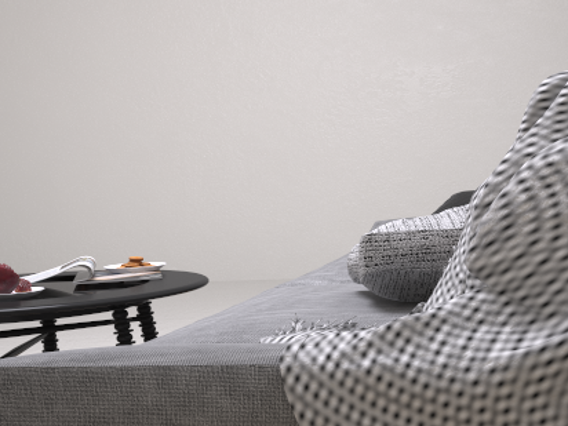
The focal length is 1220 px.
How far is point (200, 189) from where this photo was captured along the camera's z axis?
7919 mm

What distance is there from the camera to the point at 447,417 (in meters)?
1.29

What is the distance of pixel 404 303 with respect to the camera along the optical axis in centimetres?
218

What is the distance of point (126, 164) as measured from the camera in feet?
26.3

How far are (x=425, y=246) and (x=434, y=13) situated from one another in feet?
18.5

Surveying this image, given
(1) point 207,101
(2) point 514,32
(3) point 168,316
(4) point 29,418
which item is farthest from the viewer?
(1) point 207,101

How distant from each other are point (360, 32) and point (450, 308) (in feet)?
20.9

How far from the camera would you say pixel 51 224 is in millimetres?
8179

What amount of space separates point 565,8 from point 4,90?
3.71m

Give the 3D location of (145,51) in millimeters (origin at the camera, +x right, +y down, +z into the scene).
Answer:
(-899, -1051, 7967)

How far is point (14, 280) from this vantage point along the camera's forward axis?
2891mm

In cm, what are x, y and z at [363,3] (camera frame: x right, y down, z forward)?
(50, -132, 760)

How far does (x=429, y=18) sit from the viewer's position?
24.6 feet

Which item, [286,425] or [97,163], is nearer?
[286,425]

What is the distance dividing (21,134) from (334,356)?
712 centimetres

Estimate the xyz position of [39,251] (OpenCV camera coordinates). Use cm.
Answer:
(-161, 25, 821)

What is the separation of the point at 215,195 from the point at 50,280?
458cm

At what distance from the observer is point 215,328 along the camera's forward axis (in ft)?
6.45

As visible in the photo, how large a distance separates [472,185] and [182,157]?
188 centimetres

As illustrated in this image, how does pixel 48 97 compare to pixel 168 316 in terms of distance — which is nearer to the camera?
pixel 168 316

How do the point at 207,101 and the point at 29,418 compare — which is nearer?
the point at 29,418

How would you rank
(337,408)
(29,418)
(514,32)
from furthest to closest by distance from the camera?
1. (514,32)
2. (29,418)
3. (337,408)

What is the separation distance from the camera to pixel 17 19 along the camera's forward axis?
8.17m
